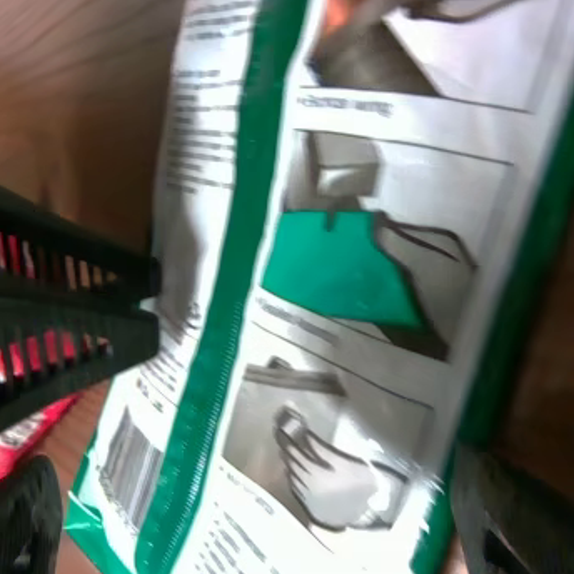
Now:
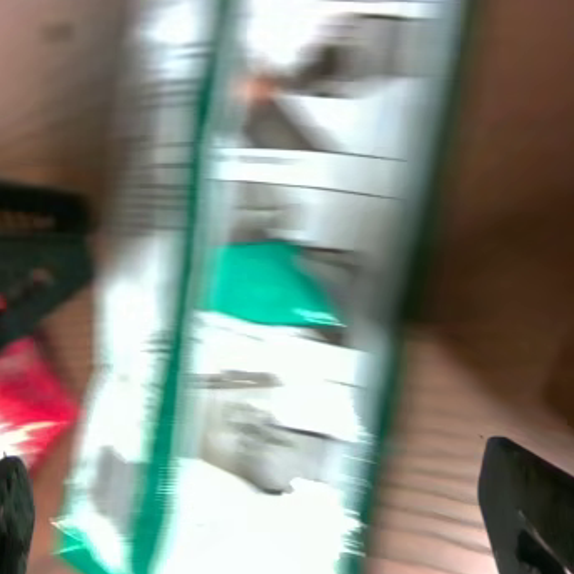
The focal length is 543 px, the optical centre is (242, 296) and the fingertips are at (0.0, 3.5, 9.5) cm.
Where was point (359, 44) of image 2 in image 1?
out of view
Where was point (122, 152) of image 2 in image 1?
[181, 89]
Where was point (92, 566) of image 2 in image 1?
[105, 549]
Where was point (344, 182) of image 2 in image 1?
[444, 138]
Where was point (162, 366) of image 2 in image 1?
[200, 346]
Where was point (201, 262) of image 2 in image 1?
[261, 230]
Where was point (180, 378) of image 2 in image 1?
[221, 363]
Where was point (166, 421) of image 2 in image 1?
[200, 411]
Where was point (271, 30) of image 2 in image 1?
out of view
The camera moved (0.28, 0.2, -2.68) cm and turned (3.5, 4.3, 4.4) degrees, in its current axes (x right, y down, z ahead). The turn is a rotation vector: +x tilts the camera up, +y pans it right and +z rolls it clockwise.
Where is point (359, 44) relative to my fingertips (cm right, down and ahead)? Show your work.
In image 1: out of view, so can't triangulate
Estimated depth: about 13.0 cm
Right of the camera = (x - centre x) * depth / focal length = (359 - 242) * 13.0 / 543 = 2.8 cm
Down from the camera = (y - centre y) * depth / focal length = (44 - 296) * 13.0 / 543 = -6.0 cm
From the fingertips = (right, down, depth) - fingertips = (2.8, -6.0, 13.0) - (0.0, 3.5, 9.5) = (2.8, -9.5, 3.5) cm
Between the fingers? no
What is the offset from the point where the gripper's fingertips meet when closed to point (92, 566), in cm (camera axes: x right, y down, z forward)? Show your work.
In image 1: (105, 549)
Lens distortion: small
Without the rotation = (105, 549) rotated by (-3.5, -4.3, -4.4) degrees = (78, 609)
Disparity in y = 609 - 566 = 43 px
Pixels from centre = 609 - 296 = 313 px
Depth = (focal length * move down - pixels from centre * move ahead) / disparity = (543 * 0.2 - 313 * (-2.68)) / 43 = (108.6 - (-838.84)) / 43 = 947.44 / 43 = 22.0 cm
Right of the camera = (x - centre x) * depth / focal length = (92 - 242) * 22.0 / 543 = -6.1 cm
Down from the camera = (y - centre y) * depth / focal length = (566 - 296) * 22.0 / 543 = 10.9 cm
From the fingertips = (right, down, depth) - fingertips = (-6.1, 10.9, 22.0) - (0.0, 3.5, 9.5) = (-6.1, 7.4, 12.5) cm
Between the fingers? no
